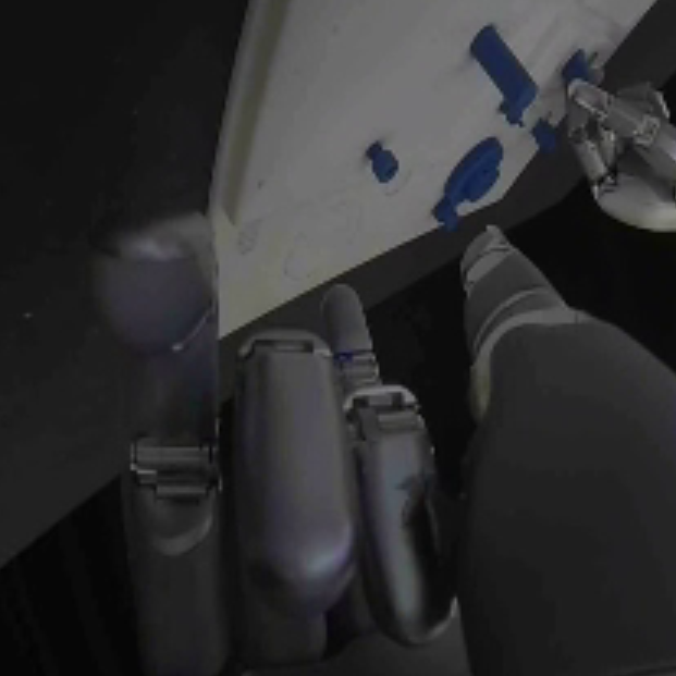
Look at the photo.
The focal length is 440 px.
How far is pixel (383, 269) from me, looking through this camera?
a: 17.1 inches b: 34.5 inches
a

Say which is nearer to the lens: pixel (432, 168) or pixel (511, 21).
a: pixel (432, 168) b: pixel (511, 21)
b

is pixel (351, 233) more distant from the lens than pixel (233, 14)
a: No b: Yes
b

Estimate the distance from the camera to pixel (573, 63).
a: 11.3 inches b: 24.6 inches
a

How far off is pixel (498, 145) from whoever took this picture?
a: 6.0 inches b: 13.2 inches
b

Pixel (233, 14) and pixel (432, 168): distance?
a: 3.6 inches b: 7.9 inches
b

Distance between pixel (511, 21) and pixel (573, 63) please
a: 11.8 inches b: 5.4 inches c: 56.6 inches d: 25.8 inches
b

